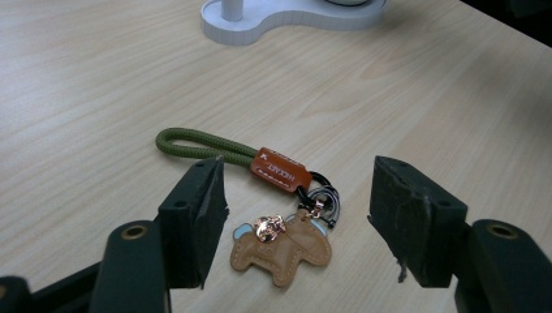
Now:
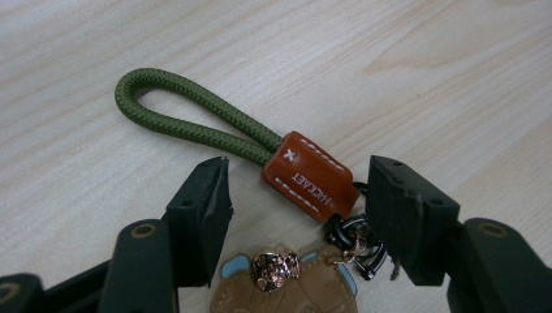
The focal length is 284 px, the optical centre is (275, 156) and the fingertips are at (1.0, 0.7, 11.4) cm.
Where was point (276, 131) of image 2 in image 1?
[254, 148]
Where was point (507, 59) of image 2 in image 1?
[378, 102]
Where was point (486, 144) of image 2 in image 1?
[383, 144]
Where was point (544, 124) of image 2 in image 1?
[413, 130]
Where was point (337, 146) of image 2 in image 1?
[293, 157]
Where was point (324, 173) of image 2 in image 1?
[287, 164]
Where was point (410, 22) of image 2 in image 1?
[318, 92]
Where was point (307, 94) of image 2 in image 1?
[268, 132]
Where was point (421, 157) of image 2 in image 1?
[345, 156]
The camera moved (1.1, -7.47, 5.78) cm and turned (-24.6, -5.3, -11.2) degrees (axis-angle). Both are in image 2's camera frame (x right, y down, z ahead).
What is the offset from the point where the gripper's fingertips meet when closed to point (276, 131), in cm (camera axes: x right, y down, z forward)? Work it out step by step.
In image 1: (254, 148)
Lens distortion: small
Without the rotation = (254, 148) rotated by (24.6, 5.3, 11.2) degrees = (295, 15)
Disparity in y = 15 - 131 = -116 px
Pixels from centre = 15 - 156 = -141 px
Depth = (focal length · move down - pixels from centre · move ahead) / disparity = (284 · (-7.47) - (-141) · 5.78) / (-116) = (-2121.48 - (-814.98)) / (-116) = -1306.5 / (-116) = 11.3 cm
Right of the camera = (x - centre x) · depth / focal length = (276 - 275) · 11.3 / 284 = 0.0 cm
Down from the camera = (y - centre y) · depth / focal length = (131 - 156) · 11.3 / 284 = -1.0 cm
From the fingertips = (right, down, depth) - fingertips = (0.0, -1.0, 11.3) - (1.0, 0.7, 11.4) = (-1.0, -1.7, -0.1) cm
If I closed now, would that point be between the fingertips? maybe
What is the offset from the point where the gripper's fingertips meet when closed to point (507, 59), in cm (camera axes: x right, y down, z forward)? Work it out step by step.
In image 1: (378, 102)
Lens distortion: small
Without the rotation = (378, 102) rotated by (24.6, 5.3, 11.2) degrees = (457, -19)
Disparity in y = -19 - 59 = -78 px
Pixels from centre = -19 - 156 = -175 px
Depth = (focal length · move down - pixels from centre · move ahead) / disparity = (284 · (-7.47) - (-175) · 5.78) / (-78) = (-2121.48 - (-1011.5)) / (-78) = -1109.98 / (-78) = 14.2 cm
Right of the camera = (x - centre x) · depth / focal length = (507 - 275) · 14.2 / 284 = 11.6 cm
Down from the camera = (y - centre y) · depth / focal length = (59 - 156) · 14.2 / 284 = -4.8 cm
From the fingertips = (right, down, depth) - fingertips = (11.6, -4.8, 14.2) - (1.0, 0.7, 11.4) = (10.6, -5.5, 2.8) cm
If I closed now, would that point be between the fingertips? no
